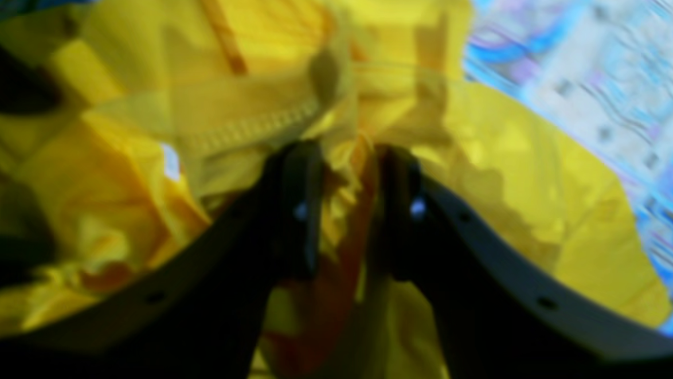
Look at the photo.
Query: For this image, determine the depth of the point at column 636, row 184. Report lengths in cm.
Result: The camera is 15.5 cm from the point at column 636, row 184.
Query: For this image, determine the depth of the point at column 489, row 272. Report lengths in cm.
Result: The camera is 6.0 cm from the point at column 489, row 272.
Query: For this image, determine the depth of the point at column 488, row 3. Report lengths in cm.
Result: The camera is 12.6 cm from the point at column 488, row 3.
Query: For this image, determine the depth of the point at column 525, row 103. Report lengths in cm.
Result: The camera is 13.6 cm from the point at column 525, row 103.
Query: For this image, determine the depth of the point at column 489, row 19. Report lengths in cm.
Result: The camera is 12.7 cm from the point at column 489, row 19.
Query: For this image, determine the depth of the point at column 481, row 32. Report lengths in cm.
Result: The camera is 12.9 cm from the point at column 481, row 32.
